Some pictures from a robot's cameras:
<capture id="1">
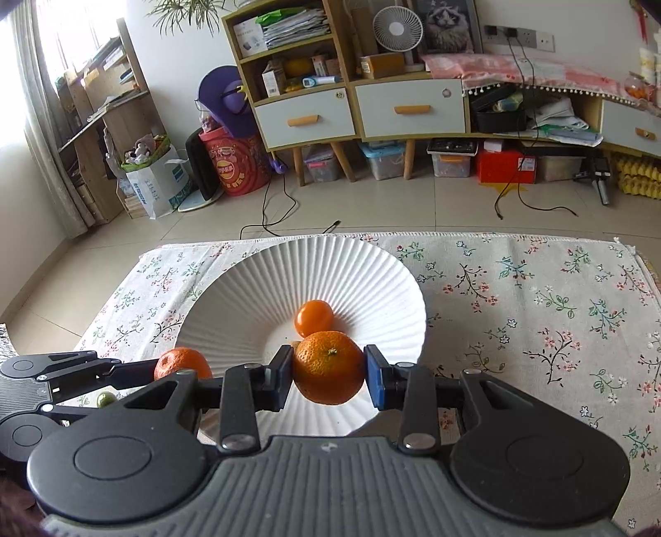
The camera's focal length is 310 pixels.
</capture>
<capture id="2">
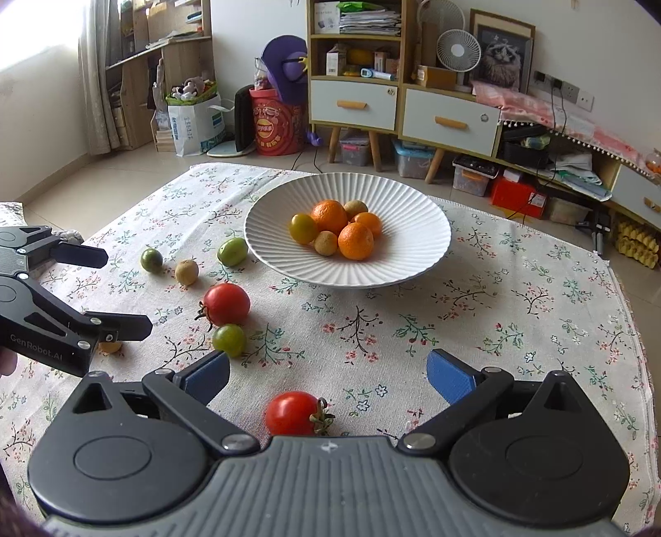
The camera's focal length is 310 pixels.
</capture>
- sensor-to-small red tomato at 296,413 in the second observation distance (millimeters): 177
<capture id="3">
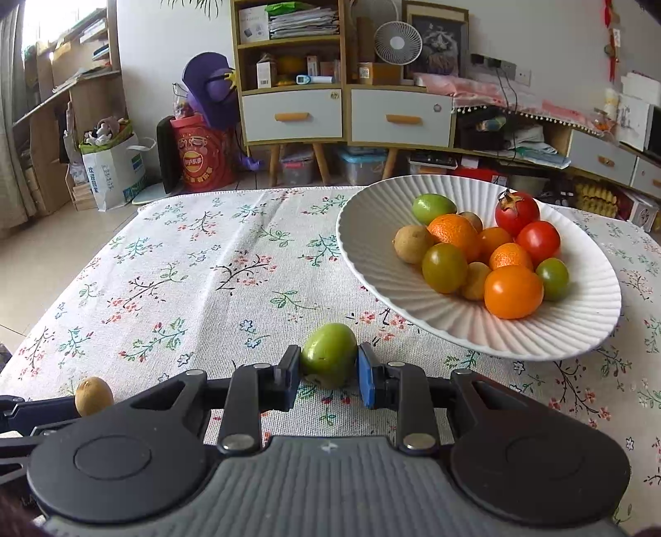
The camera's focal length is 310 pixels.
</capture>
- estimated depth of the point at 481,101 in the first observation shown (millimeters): 776
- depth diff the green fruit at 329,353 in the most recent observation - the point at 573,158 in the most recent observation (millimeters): -746
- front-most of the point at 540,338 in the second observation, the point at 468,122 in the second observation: point at 540,338 in the second observation
